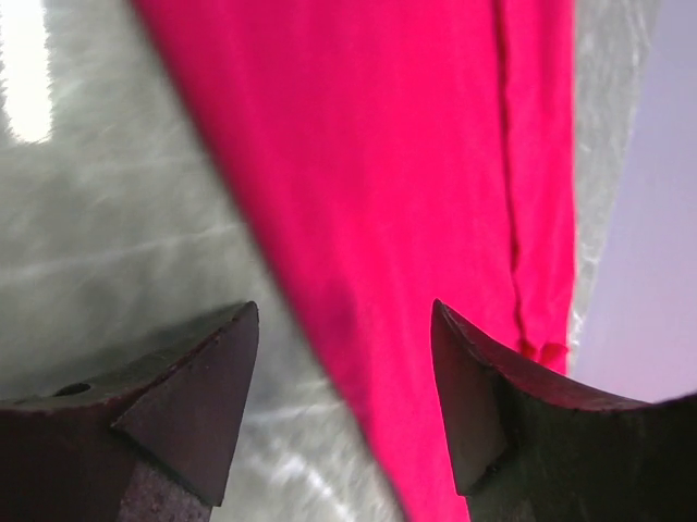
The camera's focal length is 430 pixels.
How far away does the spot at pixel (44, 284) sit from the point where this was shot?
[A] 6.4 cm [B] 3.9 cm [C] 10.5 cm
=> C
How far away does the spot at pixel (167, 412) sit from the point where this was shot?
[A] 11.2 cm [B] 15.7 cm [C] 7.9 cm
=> C
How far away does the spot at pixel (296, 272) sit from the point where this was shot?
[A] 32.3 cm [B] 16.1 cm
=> B
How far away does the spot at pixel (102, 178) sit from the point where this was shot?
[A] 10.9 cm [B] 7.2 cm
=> A
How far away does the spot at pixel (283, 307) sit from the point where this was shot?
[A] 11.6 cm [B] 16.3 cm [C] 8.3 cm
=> B
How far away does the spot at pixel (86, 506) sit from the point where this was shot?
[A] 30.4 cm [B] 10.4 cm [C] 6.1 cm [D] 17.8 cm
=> C
